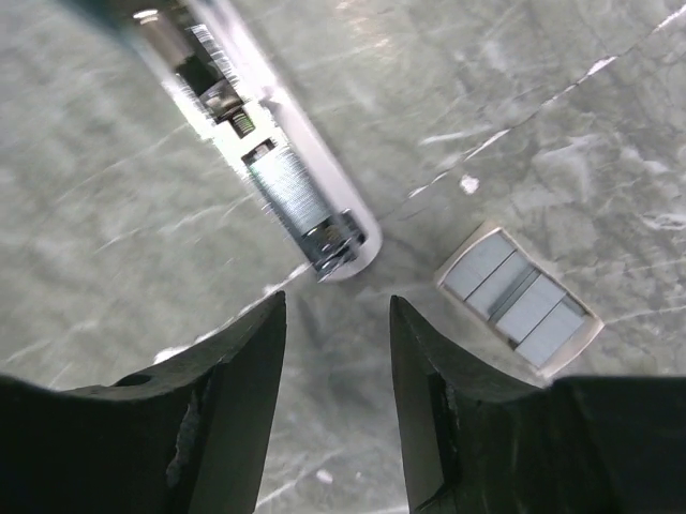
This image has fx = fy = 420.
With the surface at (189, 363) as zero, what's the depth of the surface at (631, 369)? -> 3.3 inches.
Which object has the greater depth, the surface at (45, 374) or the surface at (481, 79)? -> The surface at (45, 374).
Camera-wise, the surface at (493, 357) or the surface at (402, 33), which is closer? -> The surface at (402, 33).
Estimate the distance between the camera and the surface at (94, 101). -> 5.8 inches.
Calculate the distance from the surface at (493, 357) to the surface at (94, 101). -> 7.0 inches.
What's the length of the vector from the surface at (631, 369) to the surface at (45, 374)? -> 9.7 inches.
